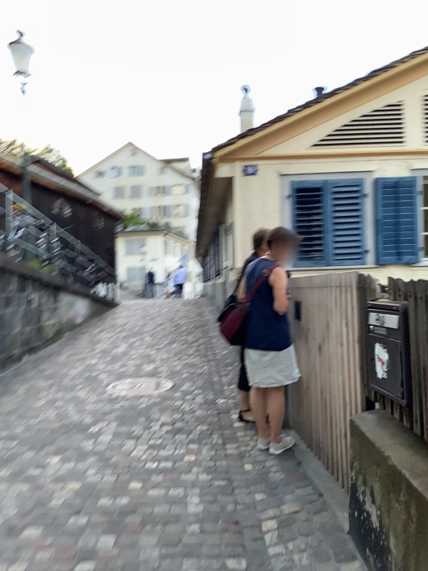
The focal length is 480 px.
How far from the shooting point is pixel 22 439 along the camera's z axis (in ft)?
11.7

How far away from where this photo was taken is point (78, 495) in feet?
9.01

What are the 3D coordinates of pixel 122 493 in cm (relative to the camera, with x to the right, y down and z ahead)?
(-53, 125, 278)

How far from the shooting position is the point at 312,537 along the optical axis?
227 centimetres

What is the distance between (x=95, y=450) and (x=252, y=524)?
1.39 m

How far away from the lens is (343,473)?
2.45m

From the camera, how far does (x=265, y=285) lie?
337cm

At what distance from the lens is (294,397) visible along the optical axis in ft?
12.0

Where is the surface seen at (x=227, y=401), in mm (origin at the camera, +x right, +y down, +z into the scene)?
(136, 1157, 4504)

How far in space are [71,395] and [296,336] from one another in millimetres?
2464

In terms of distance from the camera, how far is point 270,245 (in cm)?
344

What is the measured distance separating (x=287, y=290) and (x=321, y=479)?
1241 millimetres

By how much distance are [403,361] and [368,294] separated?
0.36 m

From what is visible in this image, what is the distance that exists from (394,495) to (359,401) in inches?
23.6

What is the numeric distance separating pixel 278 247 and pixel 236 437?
147 cm

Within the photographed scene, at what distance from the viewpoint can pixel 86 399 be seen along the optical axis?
14.9 ft

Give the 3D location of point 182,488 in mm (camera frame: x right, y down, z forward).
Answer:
(-181, 1248, 2838)

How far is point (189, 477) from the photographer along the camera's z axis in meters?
2.98
